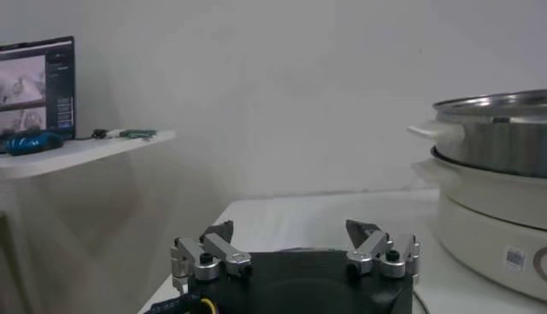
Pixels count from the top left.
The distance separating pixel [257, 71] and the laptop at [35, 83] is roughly 0.543 meters.
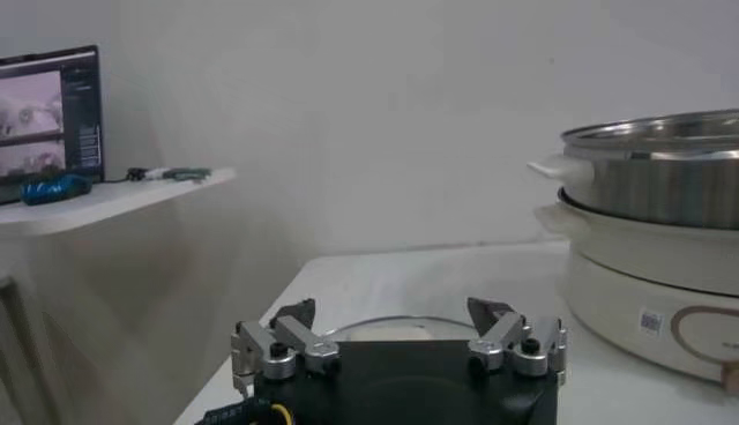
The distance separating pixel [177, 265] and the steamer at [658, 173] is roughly 0.899 meters.
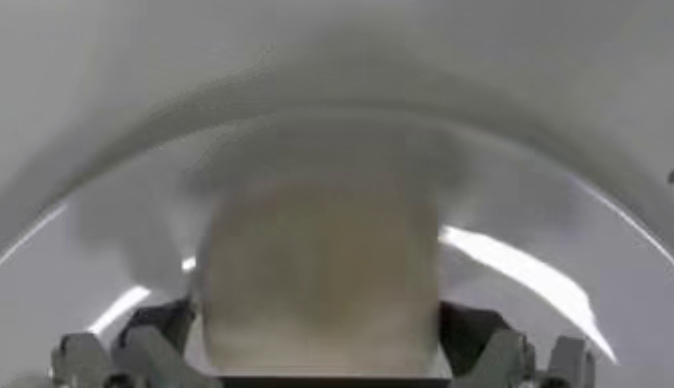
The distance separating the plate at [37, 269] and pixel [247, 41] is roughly 0.108 meters.
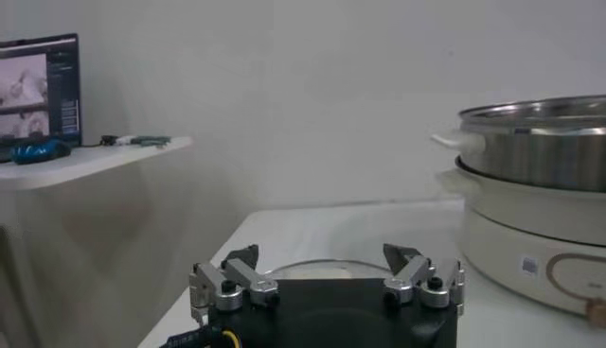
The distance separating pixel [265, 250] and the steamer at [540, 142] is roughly 0.442 meters.
